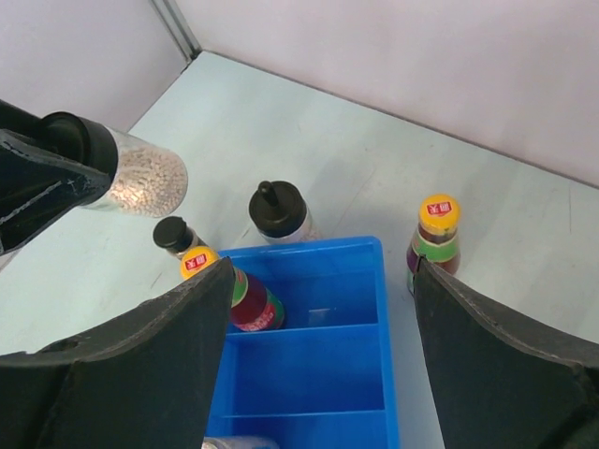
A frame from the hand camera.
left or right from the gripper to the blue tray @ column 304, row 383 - left
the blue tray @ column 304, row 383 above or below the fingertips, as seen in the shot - below
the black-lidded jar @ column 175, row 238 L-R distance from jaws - left 17.0cm
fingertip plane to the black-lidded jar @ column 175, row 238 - 19.6cm
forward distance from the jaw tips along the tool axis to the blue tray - 6.6cm
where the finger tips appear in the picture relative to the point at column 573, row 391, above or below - above
